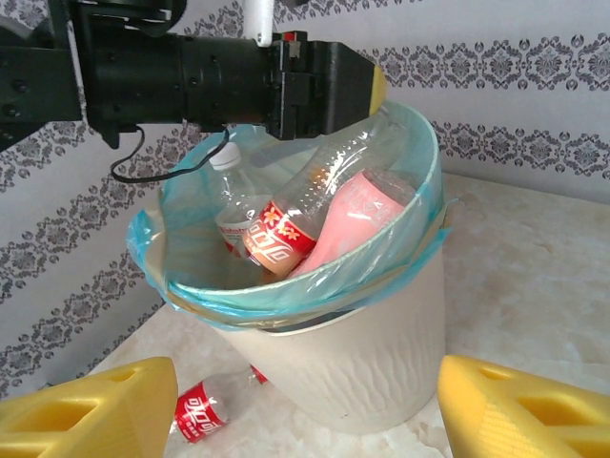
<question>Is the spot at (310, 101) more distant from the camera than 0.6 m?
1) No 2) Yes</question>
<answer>1</answer>
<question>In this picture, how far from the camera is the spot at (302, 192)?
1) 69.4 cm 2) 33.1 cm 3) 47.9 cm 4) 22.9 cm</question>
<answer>2</answer>
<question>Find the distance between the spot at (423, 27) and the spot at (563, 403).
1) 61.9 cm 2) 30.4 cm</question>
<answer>1</answer>
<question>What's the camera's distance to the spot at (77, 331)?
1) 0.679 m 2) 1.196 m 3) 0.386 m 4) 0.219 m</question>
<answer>1</answer>
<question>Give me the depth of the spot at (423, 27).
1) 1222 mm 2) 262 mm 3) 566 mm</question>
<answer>3</answer>
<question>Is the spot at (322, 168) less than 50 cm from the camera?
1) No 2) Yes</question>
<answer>2</answer>
